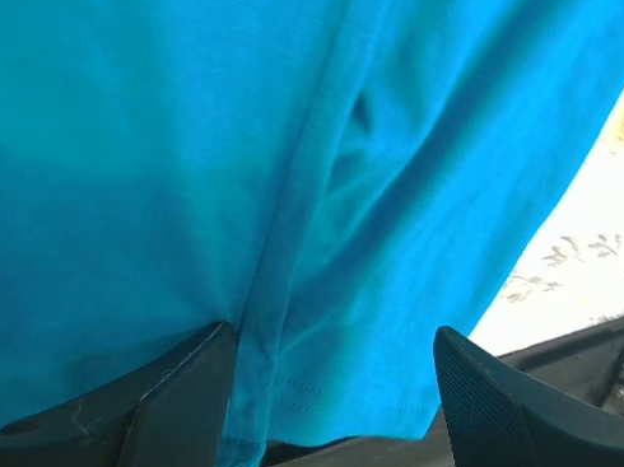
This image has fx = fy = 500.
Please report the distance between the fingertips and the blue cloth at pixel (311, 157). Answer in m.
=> roughly 0.053 m
